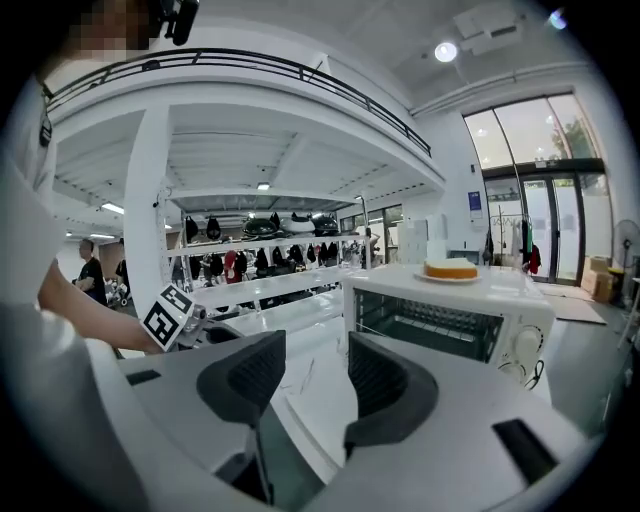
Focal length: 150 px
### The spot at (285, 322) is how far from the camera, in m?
1.392 metres

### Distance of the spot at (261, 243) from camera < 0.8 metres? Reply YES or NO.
NO

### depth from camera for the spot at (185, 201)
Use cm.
91.9 centimetres

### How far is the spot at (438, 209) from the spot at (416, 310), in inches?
164.8 inches

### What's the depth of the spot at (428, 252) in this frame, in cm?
331.7 centimetres

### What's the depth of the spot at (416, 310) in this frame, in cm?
45.8 centimetres

